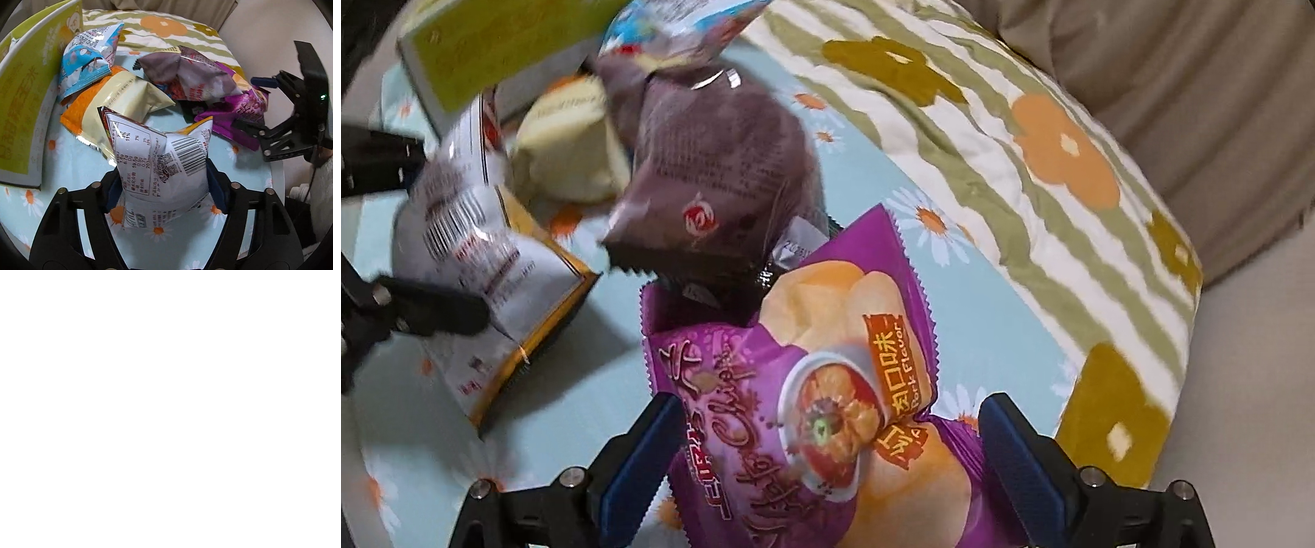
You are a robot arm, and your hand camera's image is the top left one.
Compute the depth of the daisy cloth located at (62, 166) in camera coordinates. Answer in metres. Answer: approx. 0.129 metres
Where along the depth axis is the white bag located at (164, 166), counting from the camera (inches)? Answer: approx. 3.6 inches
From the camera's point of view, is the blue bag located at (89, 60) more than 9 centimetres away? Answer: yes
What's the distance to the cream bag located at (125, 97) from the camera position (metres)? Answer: approx. 0.131 metres
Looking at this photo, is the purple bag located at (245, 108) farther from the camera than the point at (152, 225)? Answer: yes
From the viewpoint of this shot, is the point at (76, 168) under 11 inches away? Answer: yes
